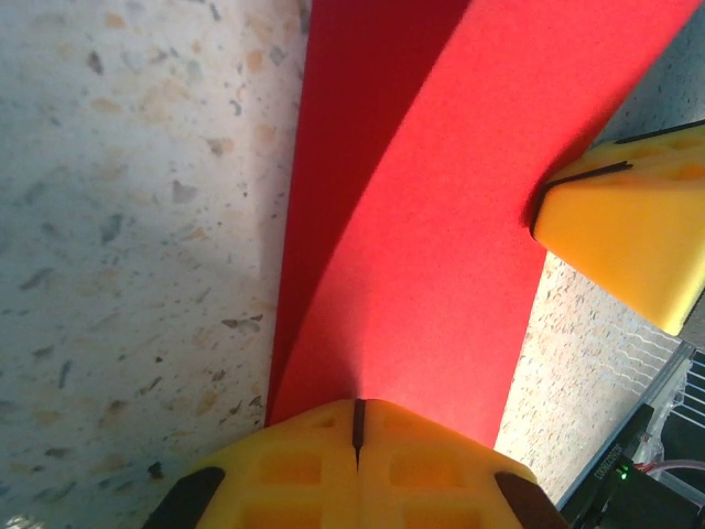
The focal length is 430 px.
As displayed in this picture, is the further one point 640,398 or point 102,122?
point 640,398

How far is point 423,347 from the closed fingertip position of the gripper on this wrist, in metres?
0.024

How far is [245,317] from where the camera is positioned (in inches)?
2.59

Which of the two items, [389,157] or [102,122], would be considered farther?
[389,157]

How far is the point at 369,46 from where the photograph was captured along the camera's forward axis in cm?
6.1

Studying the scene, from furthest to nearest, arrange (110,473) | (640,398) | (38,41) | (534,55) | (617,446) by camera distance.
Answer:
(640,398), (617,446), (534,55), (110,473), (38,41)

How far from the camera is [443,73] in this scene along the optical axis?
0.241 ft

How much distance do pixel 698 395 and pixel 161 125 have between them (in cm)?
75.2

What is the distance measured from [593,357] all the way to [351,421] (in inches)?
7.51

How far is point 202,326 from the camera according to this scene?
61mm

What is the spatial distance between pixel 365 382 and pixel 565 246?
0.061m

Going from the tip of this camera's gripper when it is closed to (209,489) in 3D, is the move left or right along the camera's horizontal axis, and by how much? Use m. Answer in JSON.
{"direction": "left", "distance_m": 0.021}

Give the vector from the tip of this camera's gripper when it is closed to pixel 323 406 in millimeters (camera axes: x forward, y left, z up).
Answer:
(-9, 7, 6)

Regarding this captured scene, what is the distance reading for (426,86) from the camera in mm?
72

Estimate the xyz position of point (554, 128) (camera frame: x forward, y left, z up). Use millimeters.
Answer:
(106, -50, 34)

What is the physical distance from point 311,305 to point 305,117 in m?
0.030

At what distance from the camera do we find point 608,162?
0.369ft

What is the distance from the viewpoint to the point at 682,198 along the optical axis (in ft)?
0.287

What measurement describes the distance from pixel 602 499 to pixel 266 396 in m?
0.390

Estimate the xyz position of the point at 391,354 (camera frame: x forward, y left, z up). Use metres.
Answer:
(0.095, -0.009, -0.020)

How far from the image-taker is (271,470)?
69 millimetres

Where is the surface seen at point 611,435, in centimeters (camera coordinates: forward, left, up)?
(36.6, -22.4, -14.8)

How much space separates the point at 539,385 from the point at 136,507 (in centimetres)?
15.7

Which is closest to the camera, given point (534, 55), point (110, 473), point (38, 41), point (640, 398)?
point (38, 41)

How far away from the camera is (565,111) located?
107mm

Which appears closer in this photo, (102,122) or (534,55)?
(102,122)

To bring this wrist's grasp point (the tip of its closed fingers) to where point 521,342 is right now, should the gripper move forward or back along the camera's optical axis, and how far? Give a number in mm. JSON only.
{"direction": "forward", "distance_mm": 51}
